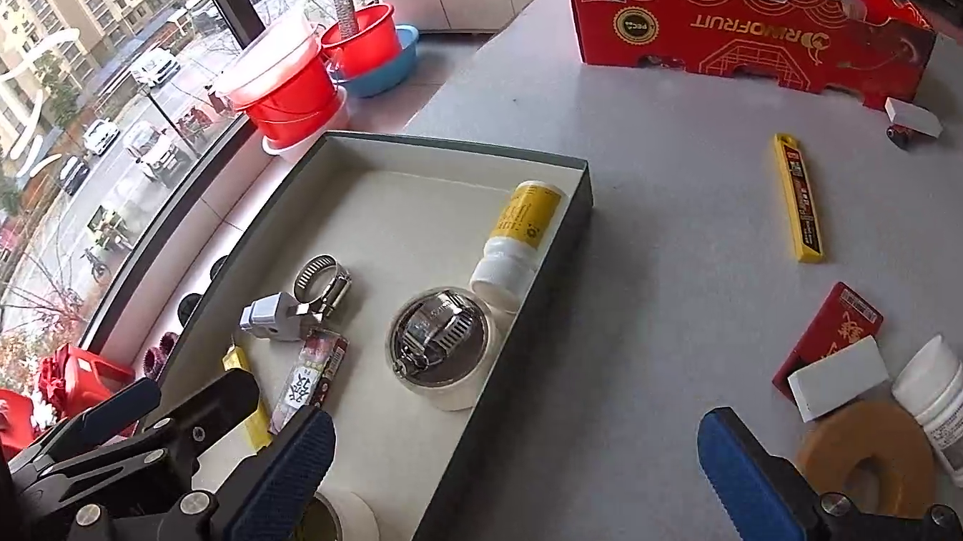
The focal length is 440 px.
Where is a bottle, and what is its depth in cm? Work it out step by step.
Location: (500, 279)
Endpoints: (491, 232), (541, 254)
Span in the image = √((541 - 491)² + (254 - 232)²) = 55 px
Real span ≈ 2.6 cm
Distance = focal length × real span / span in the image = 440 × 2.6 / 55 = 20.8 cm
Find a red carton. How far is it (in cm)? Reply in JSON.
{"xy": [698, 24], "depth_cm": 26.1}
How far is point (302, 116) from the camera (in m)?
1.139
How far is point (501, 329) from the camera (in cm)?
19.1
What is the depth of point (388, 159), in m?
0.291
